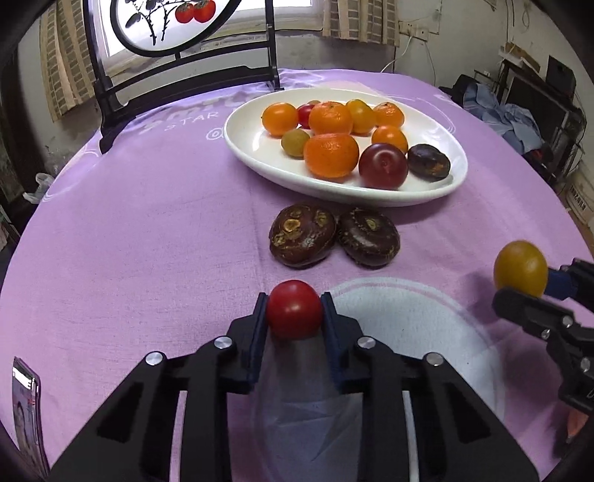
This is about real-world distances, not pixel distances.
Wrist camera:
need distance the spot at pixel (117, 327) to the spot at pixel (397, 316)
18.1 cm
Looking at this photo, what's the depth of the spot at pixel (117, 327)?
11.3 cm
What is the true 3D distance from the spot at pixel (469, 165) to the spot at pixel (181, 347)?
34.1 cm
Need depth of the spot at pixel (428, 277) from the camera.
13.3 cm
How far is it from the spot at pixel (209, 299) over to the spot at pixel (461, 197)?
24.0 cm
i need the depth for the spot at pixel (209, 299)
12.9 cm
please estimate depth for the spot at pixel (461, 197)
18.1 cm
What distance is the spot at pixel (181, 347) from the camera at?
11.0 cm
